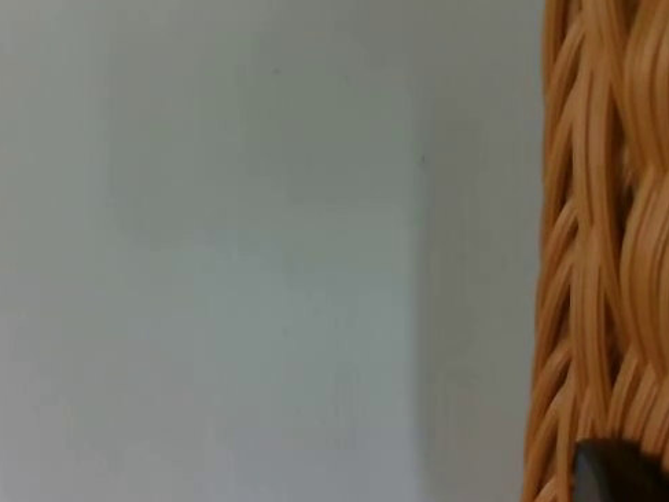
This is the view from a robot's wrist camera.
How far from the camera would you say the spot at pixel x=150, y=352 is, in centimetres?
22.0 cm
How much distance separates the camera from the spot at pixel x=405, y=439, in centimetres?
26.2 cm
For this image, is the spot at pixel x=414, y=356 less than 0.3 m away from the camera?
yep
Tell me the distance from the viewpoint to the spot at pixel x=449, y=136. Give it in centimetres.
25.2 cm
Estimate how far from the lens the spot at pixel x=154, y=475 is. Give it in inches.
8.9 in
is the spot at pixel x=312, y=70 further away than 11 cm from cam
yep
